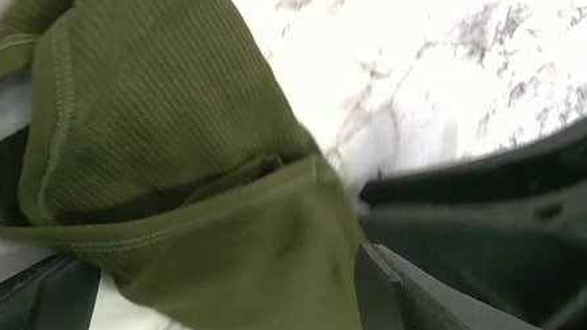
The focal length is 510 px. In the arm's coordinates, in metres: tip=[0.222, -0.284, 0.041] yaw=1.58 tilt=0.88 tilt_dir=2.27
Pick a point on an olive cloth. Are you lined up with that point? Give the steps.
Olive cloth: pixel (165, 165)
Going straight down, the gripper lands at: (195, 242)
Gap right in the picture: about -0.005 m
Gap up in the picture: about 0.025 m
Picture right, in the arm's axes = (cos(yaw), sin(yaw)) = (cos(1.58), sin(1.58)) = (-0.009, 1.000)
Picture up, in the arm's axes = (-sin(yaw), cos(yaw)) = (-1.000, -0.009)
Move = gap right * picture right + gap up * picture up = -0.005 * (-0.009, 1.000) + 0.025 * (-1.000, -0.009) = (-0.025, -0.005) m
New position = tip + move = (0.222, -0.284) + (-0.025, -0.005) = (0.197, -0.289) m
Length of the move = sqrt((-0.025)^2 + (-0.005)^2) = 0.025 m
Lined up (within 0.02 m)? 0.025 >= 0.02, so no
